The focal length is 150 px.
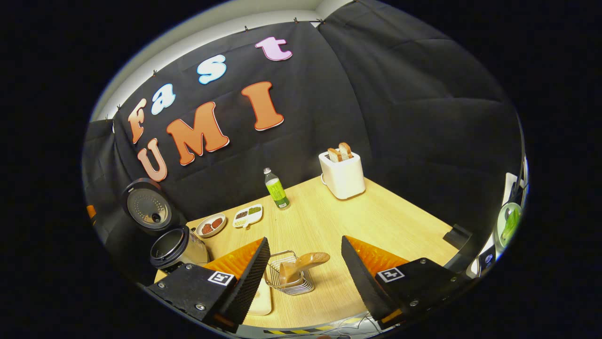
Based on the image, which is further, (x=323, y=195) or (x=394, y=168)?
(x=394, y=168)

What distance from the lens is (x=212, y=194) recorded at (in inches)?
31.72

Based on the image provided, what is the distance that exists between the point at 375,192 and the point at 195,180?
0.957 m

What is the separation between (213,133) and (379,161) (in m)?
1.000

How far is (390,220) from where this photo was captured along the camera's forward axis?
1.137 ft

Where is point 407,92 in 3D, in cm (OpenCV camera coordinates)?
(49.6, -42.7, 47.2)

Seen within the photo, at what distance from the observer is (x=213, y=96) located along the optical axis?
0.619 meters

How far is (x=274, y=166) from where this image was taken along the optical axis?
818 mm

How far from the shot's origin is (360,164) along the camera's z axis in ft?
1.574

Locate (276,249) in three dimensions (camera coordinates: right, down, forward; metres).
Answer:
(-0.077, 0.264, 0.398)

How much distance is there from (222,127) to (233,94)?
0.216 meters

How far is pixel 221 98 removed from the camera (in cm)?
63.5

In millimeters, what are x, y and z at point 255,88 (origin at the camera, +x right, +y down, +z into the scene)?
(-249, -511, 655)

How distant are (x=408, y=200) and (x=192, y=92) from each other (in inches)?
58.44

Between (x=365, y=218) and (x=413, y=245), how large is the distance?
18.3 centimetres

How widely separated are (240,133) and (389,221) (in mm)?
785

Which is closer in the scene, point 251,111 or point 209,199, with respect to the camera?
point 251,111

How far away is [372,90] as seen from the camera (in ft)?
2.114

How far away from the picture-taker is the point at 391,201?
1.362 ft

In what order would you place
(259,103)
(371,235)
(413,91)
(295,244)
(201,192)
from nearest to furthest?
(371,235) < (295,244) < (413,91) < (259,103) < (201,192)

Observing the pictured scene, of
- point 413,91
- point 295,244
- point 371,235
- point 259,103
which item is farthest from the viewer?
point 259,103

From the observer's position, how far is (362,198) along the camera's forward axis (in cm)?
49.5

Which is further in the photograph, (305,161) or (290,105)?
(305,161)
